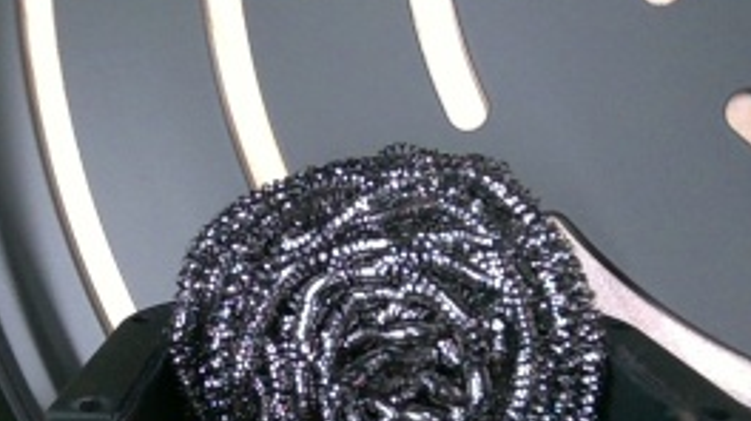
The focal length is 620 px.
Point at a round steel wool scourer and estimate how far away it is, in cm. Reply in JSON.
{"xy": [388, 334], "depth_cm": 6.3}
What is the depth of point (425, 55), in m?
0.119
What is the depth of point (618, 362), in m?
0.075
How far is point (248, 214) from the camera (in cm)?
6.9
